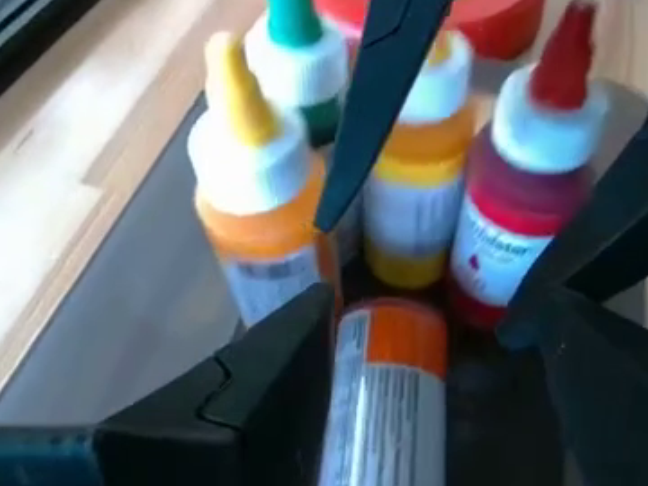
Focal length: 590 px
[request] how far from the orange-labelled bottle located at [384, 411] are the gripper tips right now
(in cm) Number only.
[reply] 6.0
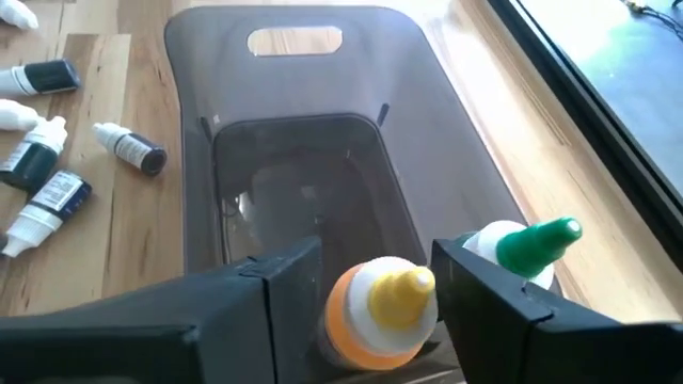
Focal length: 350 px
[request] how far from the grey bin located at [299, 139] are the gripper tips right now
(in cm) Number only.
[reply] 15.4
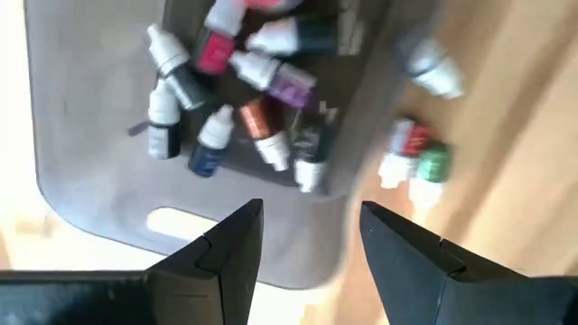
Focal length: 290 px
[request] how far from the pale sticker are the gripper tips right now
(in cm) Number only.
[reply] 15.6
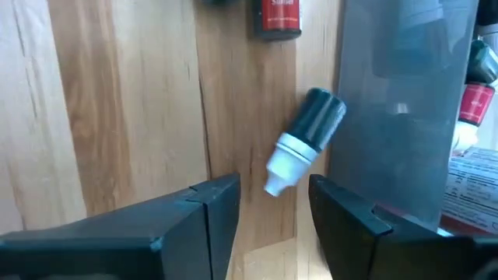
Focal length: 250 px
[request] how far from the green food coloring bottle located at [306, 138] are the gripper tips right now
(in cm) Number only.
[reply] 2.6
